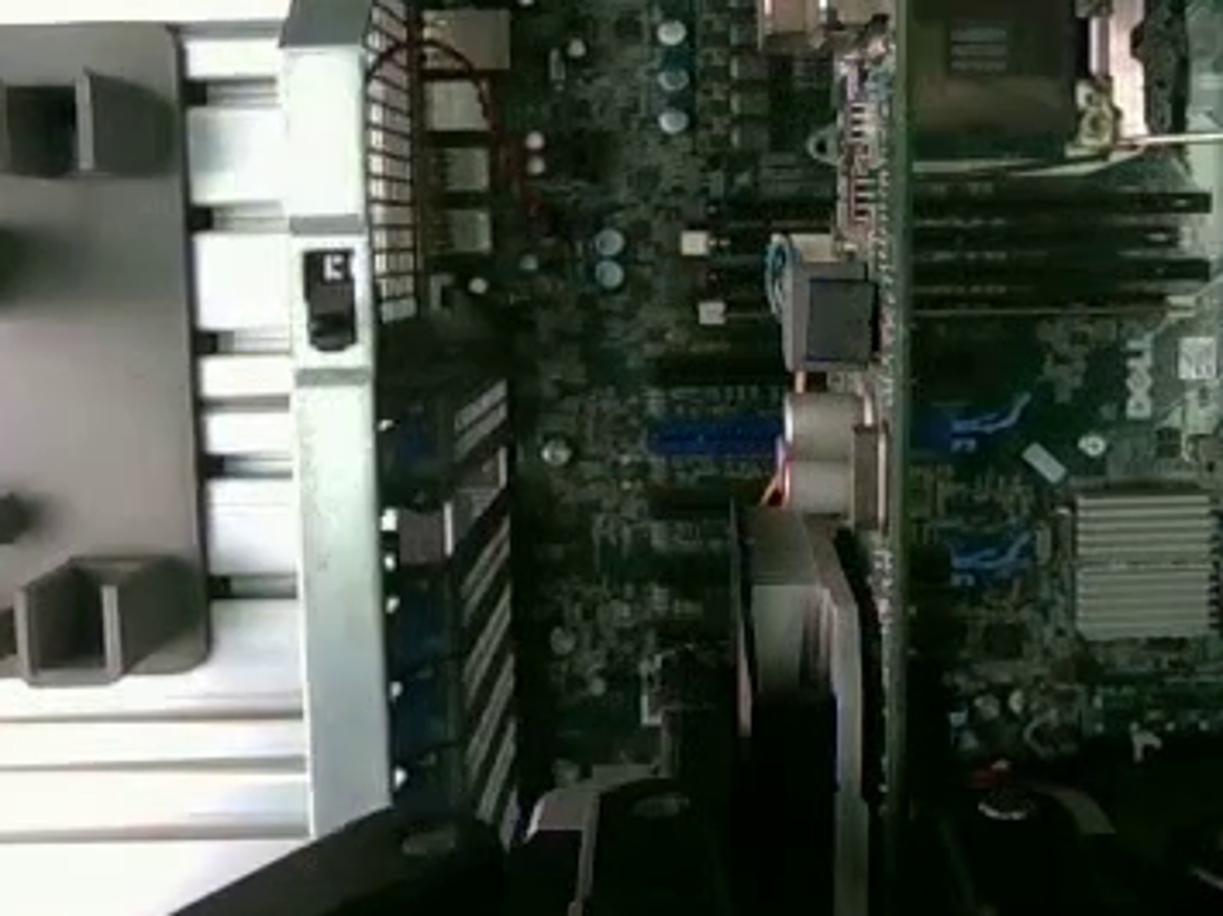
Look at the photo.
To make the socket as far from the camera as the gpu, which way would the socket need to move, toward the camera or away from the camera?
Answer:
toward the camera
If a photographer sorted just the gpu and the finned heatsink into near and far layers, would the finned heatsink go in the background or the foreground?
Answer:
the background
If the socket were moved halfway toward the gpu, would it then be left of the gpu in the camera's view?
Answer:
no
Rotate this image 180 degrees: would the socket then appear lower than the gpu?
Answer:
yes
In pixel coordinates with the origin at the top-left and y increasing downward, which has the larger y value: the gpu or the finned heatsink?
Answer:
the finned heatsink
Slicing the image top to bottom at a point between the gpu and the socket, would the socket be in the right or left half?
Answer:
right
